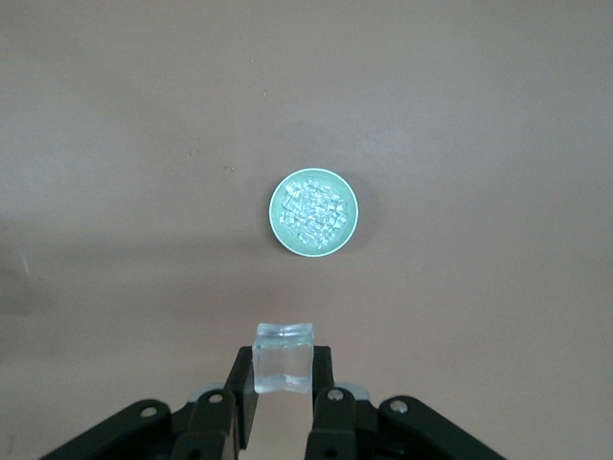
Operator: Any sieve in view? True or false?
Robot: false
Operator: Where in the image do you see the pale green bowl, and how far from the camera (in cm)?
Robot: <313, 212>, 58.8 cm
